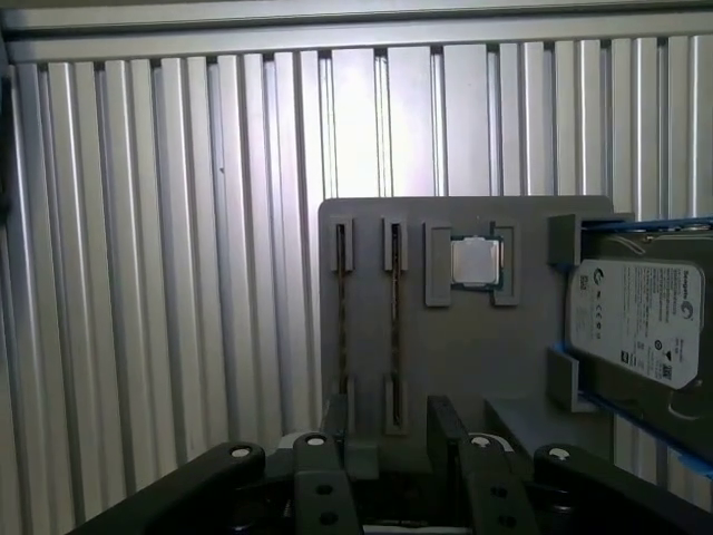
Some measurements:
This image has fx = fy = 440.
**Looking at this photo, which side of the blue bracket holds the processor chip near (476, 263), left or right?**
left

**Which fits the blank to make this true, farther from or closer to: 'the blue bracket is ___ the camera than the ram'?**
closer to

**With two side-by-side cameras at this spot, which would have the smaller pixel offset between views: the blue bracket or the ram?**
the ram

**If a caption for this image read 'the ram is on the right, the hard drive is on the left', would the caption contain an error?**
yes

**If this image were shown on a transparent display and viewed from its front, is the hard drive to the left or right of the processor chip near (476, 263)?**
right

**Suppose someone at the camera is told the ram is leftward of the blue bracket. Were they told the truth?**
yes

